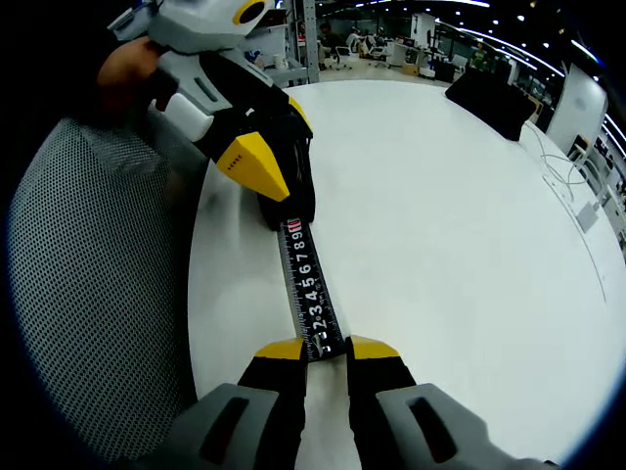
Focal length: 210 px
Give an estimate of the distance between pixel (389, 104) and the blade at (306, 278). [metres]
0.371
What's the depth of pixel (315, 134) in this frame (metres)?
0.258
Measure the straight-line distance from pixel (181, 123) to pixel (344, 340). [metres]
0.170
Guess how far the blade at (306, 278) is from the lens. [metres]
0.138
